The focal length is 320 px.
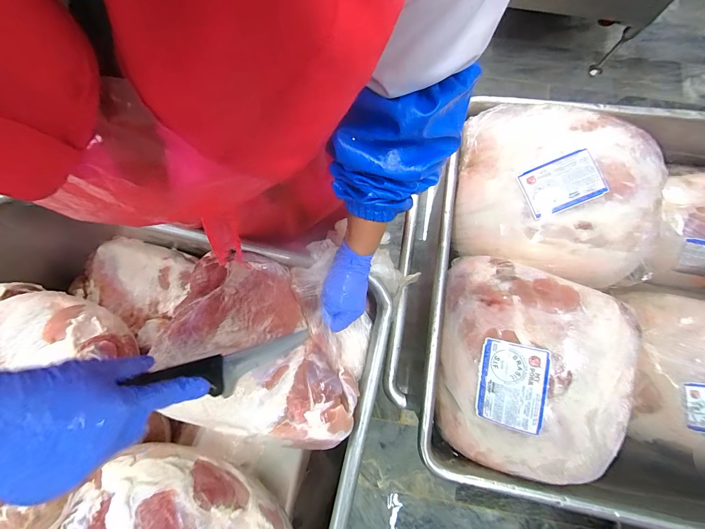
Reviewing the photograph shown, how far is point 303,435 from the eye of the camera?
369mm

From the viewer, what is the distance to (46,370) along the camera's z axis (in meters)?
0.198

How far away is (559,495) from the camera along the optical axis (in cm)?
42.8

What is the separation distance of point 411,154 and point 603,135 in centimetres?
38.1

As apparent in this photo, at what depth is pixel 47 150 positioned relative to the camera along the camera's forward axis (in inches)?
5.60

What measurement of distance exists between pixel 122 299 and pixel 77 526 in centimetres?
36.4

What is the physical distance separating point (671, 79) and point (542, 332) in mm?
1711

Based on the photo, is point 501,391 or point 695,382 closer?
point 501,391

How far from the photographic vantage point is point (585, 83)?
54.59 inches

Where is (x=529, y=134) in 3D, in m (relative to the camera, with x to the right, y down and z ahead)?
(0.286, -0.211, 0.512)

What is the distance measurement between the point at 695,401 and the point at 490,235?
0.441 m

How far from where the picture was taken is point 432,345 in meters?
0.490

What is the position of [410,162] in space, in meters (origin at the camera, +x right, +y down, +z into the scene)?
(0.057, -0.101, 0.313)

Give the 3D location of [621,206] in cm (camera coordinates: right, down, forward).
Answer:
(40.9, -8.8, 47.9)

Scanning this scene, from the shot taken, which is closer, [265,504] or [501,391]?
[501,391]

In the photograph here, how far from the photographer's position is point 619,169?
1.560 ft

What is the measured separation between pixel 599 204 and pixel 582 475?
14.85 inches

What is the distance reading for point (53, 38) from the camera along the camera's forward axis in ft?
0.370

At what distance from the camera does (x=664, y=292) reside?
60.0 centimetres

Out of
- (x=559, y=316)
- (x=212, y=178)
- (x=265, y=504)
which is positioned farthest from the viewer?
(x=265, y=504)

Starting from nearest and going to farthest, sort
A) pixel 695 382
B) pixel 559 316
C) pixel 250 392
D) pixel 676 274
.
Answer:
pixel 250 392 < pixel 559 316 < pixel 695 382 < pixel 676 274

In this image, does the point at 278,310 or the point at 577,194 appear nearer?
the point at 278,310

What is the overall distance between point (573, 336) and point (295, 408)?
1.152 feet
